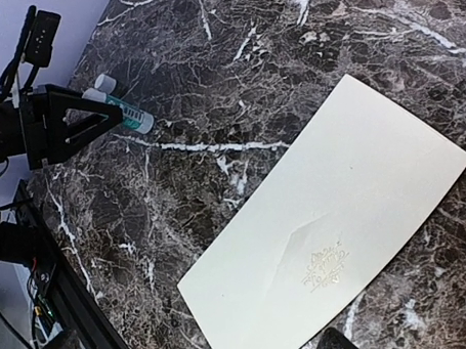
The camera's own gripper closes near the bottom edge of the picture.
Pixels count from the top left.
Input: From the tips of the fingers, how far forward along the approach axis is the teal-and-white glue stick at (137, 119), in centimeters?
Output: 30.2 centimeters from the fingertips.
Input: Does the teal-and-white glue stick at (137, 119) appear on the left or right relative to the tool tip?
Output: left
